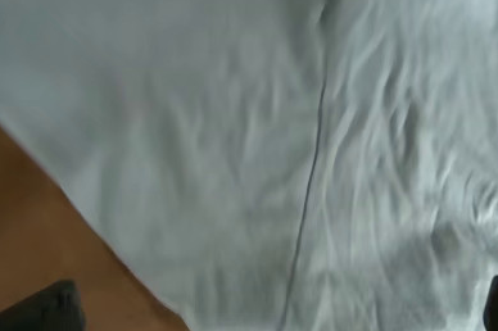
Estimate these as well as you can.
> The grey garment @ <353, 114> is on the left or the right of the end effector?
From what I can see, right.
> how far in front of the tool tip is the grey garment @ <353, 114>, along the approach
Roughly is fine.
14 centimetres in the pointing direction.
